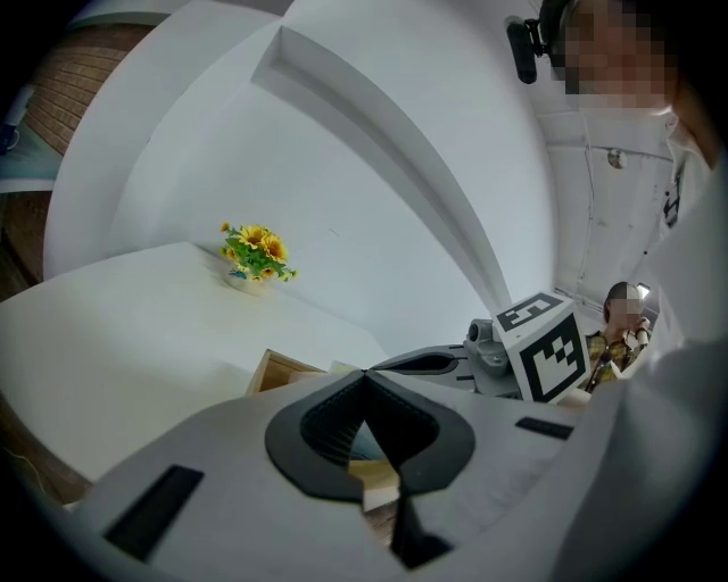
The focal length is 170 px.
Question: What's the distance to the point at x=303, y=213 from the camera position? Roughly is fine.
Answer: The depth is 520mm.

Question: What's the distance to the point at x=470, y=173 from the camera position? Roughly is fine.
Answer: The depth is 550mm.

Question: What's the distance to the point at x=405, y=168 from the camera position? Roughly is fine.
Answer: The depth is 591mm.

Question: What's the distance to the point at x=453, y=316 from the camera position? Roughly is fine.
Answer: The depth is 1074mm.

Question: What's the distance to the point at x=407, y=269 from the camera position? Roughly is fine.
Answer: The depth is 774mm.

